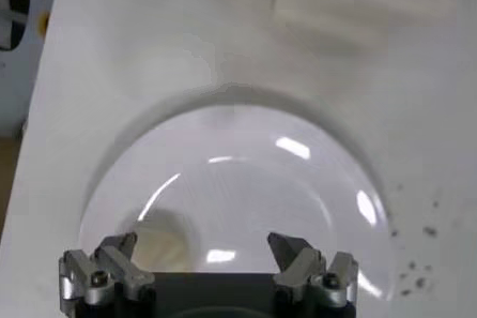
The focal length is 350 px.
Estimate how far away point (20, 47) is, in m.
0.847
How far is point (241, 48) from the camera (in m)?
0.374
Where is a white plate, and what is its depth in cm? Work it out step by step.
Position in the image: (236, 173)
Edge pixels: (119, 157), (392, 257)
Apparent size = sqrt((392 - 119)**2 + (257 - 157)**2) = 291 px
Actual size ~ 29.6 cm
Depth = focal length * actual size / apparent size = 350 * 29.6 / 291 = 35.6 cm
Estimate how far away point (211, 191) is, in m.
0.360
